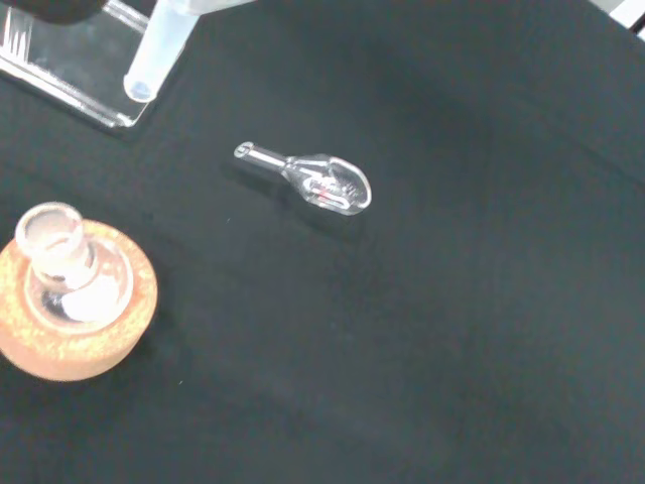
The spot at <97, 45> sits 42.8 cm from the camera.
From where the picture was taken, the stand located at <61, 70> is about 40.6 cm away.
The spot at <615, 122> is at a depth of 76.3 cm.
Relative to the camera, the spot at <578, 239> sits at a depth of 60.7 cm.
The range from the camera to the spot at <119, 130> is 40.7 cm.
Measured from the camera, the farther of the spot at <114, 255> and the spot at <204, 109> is the spot at <204, 109>.
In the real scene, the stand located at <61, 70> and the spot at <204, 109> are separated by 9.6 cm, point to point.
